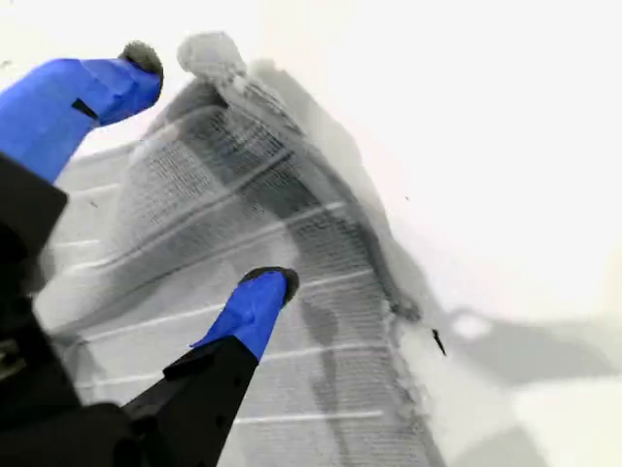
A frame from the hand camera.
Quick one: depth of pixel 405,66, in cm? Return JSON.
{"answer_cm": 13.9}

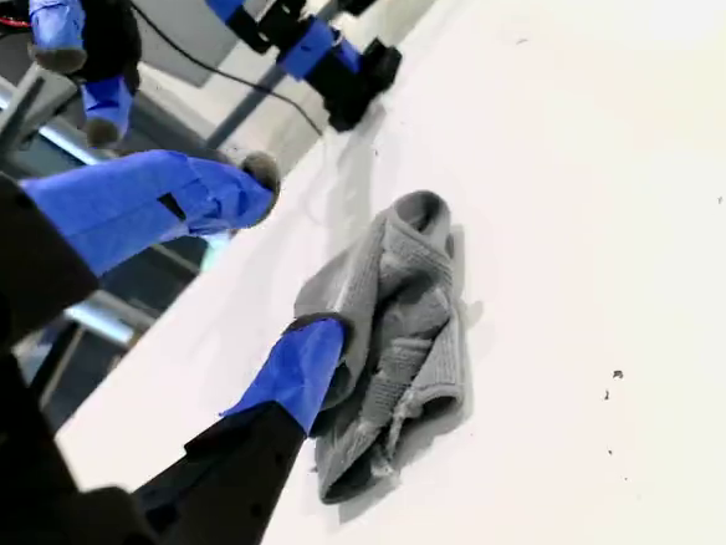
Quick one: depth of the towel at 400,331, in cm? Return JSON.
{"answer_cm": 24.6}

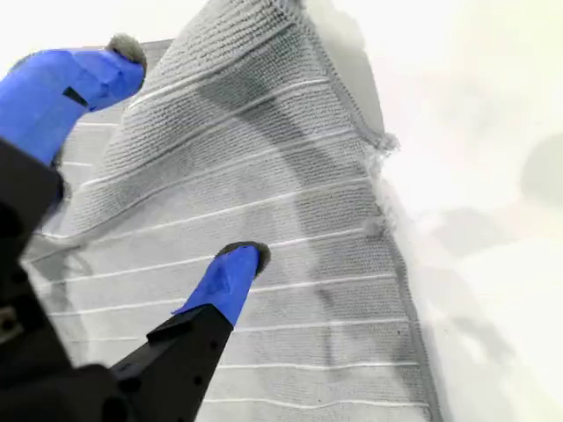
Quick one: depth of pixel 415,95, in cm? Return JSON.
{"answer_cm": 15.2}

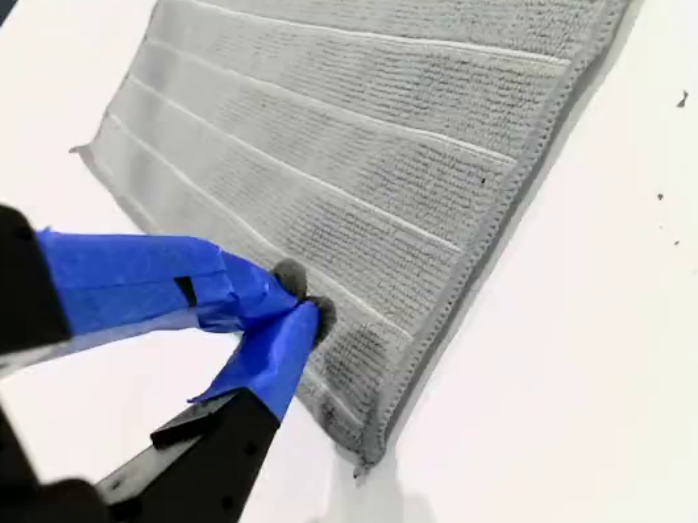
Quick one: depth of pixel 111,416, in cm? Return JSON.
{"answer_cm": 22.5}

